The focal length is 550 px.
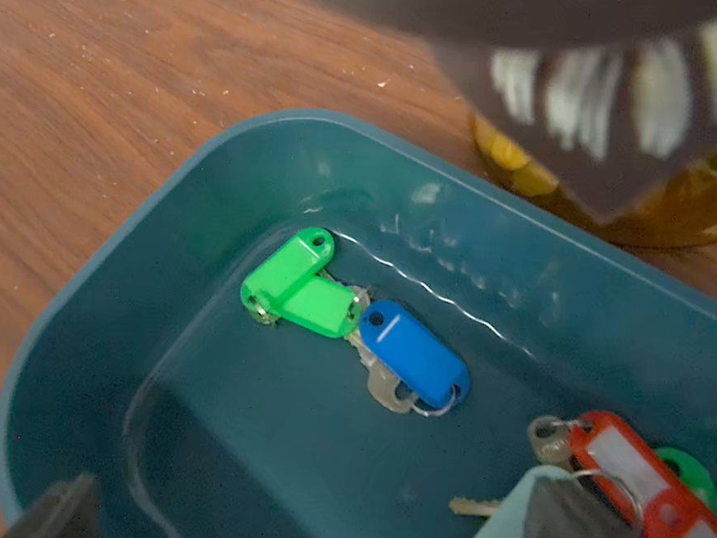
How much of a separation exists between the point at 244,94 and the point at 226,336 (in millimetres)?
149

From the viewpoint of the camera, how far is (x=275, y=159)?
0.222 metres

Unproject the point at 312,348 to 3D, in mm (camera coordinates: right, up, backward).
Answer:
(-21, -31, -240)

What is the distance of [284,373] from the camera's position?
236 mm

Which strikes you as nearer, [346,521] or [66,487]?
[66,487]

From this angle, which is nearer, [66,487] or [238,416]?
[66,487]

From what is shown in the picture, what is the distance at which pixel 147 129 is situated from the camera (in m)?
0.314

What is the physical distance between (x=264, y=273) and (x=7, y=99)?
9.60 inches

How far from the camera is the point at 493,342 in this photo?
238mm

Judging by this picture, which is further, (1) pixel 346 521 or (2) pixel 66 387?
(1) pixel 346 521

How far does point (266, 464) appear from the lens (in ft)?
0.727

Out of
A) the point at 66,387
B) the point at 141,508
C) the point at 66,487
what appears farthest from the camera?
the point at 141,508

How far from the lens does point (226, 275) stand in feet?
0.814

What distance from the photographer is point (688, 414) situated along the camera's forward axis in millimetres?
209

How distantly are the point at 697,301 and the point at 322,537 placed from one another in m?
0.143

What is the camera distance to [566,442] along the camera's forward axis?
0.216m

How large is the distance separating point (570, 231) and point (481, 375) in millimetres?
69

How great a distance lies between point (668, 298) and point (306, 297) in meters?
0.128

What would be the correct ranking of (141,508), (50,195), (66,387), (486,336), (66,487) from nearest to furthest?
1. (66,487)
2. (66,387)
3. (141,508)
4. (486,336)
5. (50,195)

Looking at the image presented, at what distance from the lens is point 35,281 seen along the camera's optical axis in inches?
10.65

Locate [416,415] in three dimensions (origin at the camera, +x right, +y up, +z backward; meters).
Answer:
(0.021, -0.052, -0.227)

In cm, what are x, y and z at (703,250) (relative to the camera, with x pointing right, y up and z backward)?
(14.1, 0.9, -25.3)

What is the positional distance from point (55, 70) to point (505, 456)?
35.0 cm
